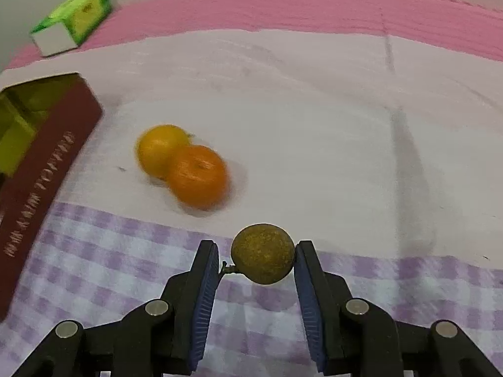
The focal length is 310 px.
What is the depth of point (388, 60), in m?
0.255
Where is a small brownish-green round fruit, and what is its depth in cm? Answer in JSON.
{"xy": [263, 250], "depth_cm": 11.1}
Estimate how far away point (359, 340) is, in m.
0.067
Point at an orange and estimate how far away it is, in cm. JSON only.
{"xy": [197, 178], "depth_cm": 17.2}
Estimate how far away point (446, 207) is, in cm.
16.4
